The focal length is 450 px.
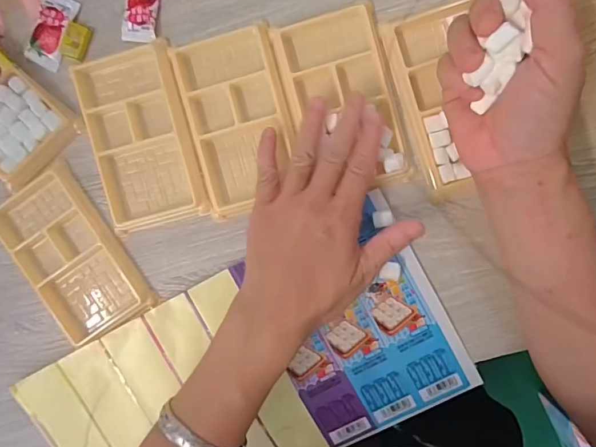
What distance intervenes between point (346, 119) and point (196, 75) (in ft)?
0.41

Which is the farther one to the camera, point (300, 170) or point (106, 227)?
point (106, 227)

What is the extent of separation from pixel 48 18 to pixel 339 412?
389 millimetres

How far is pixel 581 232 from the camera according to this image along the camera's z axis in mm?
268

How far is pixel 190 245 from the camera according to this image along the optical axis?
36.1cm

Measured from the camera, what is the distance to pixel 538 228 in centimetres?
27.0

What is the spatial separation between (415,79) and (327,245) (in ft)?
0.49

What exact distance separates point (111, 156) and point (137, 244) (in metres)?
0.07

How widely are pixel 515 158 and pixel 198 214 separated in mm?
230

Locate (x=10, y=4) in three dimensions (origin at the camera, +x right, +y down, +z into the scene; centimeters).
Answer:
(-22.6, -17.3, 36.1)

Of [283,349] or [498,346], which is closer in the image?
[283,349]

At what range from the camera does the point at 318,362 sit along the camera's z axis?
0.35m

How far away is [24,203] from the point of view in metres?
0.38

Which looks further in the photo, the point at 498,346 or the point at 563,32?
the point at 498,346

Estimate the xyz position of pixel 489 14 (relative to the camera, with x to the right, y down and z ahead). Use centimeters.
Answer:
(10.5, -11.5, 24.4)

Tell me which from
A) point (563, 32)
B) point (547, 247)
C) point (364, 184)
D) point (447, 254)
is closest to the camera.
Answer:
point (563, 32)

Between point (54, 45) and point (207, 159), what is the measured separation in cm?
15.4

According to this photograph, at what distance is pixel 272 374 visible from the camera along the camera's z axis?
0.29m

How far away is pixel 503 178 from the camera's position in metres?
0.27

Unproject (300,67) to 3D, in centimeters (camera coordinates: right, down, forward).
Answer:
(0.3, -12.1, 34.8)

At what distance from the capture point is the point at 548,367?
0.32m

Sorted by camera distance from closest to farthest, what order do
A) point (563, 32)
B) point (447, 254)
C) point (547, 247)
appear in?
point (563, 32), point (547, 247), point (447, 254)

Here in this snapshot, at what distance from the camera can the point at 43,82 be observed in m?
0.37
